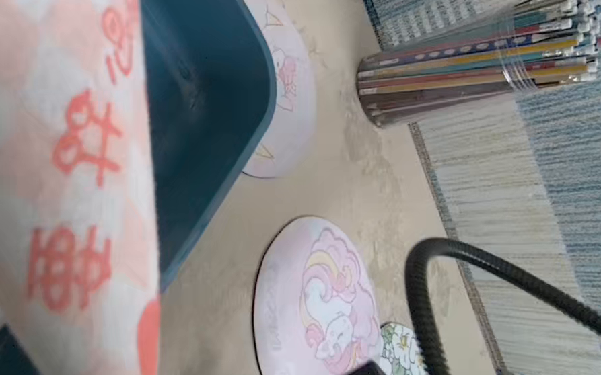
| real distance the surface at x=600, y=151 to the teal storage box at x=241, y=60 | 453 mm |
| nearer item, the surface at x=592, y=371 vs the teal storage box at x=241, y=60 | the teal storage box at x=241, y=60 |
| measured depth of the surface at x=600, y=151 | 612 mm |
